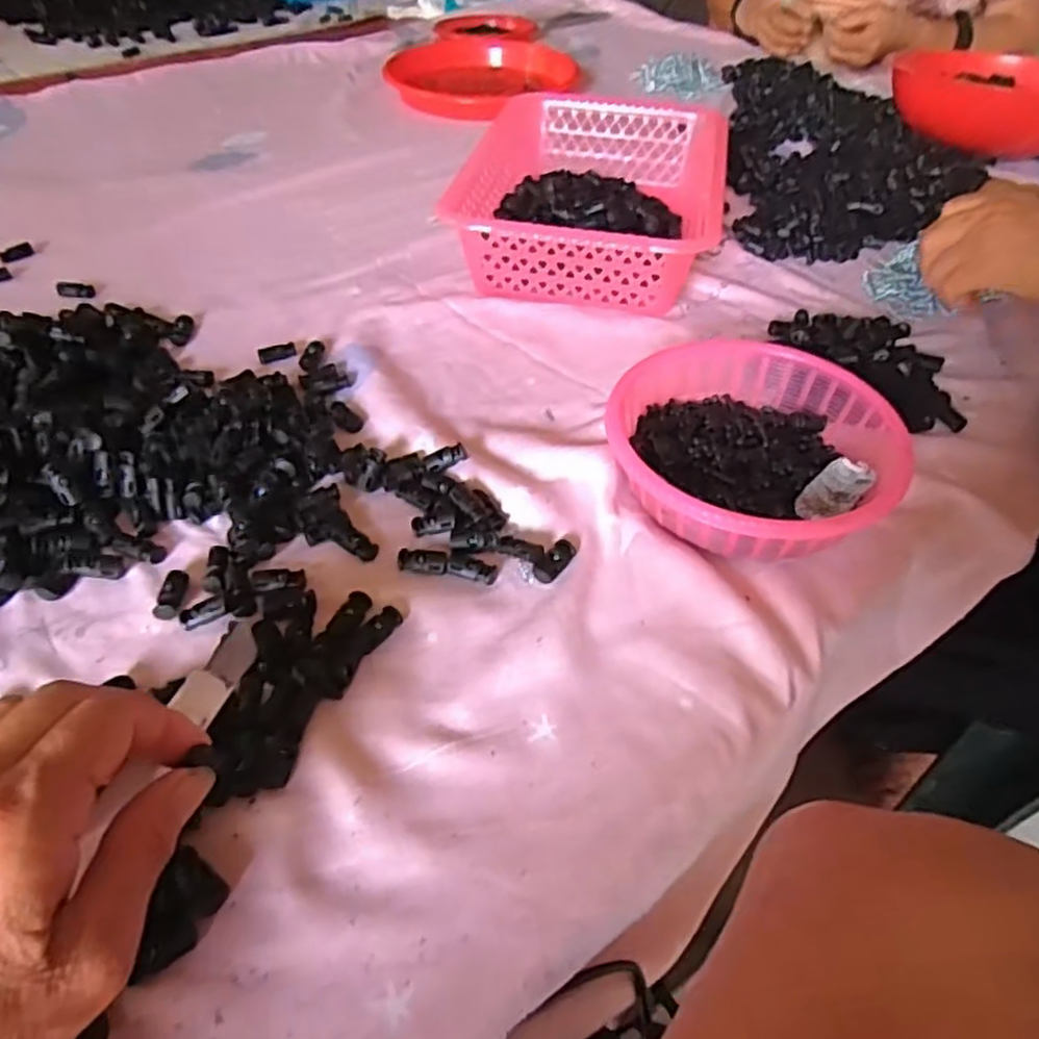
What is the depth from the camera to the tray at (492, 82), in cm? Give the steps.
Edges: (382, 76), (581, 76)
Physical span across the view ≈ 26.5 cm
Span in the image = 581 - 382 = 199 px
Focal length ≈ 720 px
Depth = focal length * physical span / span in the image = 720 * 26.5 / 199 = 95.9 cm
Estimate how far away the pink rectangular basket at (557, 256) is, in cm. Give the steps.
Edges: (437, 204), (724, 204)
Physical span across the view ≈ 26.3 cm
Span in the image = 724 - 437 = 287 px
Depth = focal length * physical span / span in the image = 720 * 26.3 / 287 = 66.0 cm
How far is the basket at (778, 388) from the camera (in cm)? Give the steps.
Edges: (608, 448), (913, 448)
Physical span across the view ≈ 18.8 cm
Span in the image = 913 - 608 = 305 px
Depth = focal length * physical span / span in the image = 720 * 18.8 / 305 = 44.4 cm
